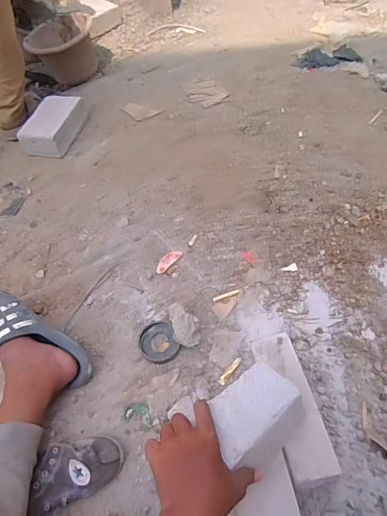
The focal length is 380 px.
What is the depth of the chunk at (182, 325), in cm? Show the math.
Edges: (178, 303), (190, 348)
Real span ≈ 9.0 cm
Apparent span = √((190 − 178)² + (348 − 303)²) = 47 px
Distance from the camera = focal length × real span / apparent span = 380 × 9.0 / 47 = 72.8 cm
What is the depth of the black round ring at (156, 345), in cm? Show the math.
Edges: (150, 324), (166, 362)
Real span ≈ 8.3 cm
Apparent span = √((166 − 150)² + (362 − 324)²) = 41 px
Distance from the camera = focal length × real span / apparent span = 380 × 8.3 / 41 = 76.9 cm
